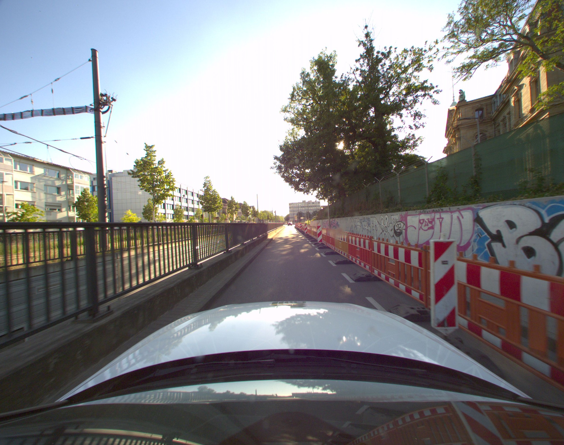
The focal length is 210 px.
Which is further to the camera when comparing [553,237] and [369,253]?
[369,253]

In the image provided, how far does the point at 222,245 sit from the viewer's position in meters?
6.68

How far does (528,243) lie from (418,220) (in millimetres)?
3564

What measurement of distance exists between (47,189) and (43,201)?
2191 mm

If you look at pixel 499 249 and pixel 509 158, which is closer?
pixel 499 249

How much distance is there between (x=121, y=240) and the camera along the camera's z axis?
2.67 meters

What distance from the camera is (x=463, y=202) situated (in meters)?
6.31

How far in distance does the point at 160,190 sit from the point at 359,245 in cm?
1339

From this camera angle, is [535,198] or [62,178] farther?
[62,178]

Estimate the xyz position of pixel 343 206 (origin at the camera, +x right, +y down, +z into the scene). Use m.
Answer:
(6.77, -1.65, 24.76)

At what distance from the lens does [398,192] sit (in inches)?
481

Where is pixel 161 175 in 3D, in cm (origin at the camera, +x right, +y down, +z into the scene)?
(-790, -289, 1340)

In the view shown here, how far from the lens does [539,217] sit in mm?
3991

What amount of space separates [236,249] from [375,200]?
1174 cm

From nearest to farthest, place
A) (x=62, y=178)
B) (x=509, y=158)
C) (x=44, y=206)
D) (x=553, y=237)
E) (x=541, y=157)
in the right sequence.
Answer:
(x=553, y=237)
(x=541, y=157)
(x=509, y=158)
(x=44, y=206)
(x=62, y=178)

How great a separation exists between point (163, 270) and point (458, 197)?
9.30 m

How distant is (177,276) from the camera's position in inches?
155

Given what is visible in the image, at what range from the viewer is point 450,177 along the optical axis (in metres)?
8.24

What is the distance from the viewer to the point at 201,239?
516 centimetres

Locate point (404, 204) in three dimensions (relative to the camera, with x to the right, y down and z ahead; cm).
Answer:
(656, -92, 1164)

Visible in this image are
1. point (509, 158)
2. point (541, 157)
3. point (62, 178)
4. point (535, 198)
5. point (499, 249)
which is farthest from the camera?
point (62, 178)

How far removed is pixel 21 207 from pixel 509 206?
2134 inches

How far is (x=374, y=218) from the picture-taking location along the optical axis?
11.8 metres
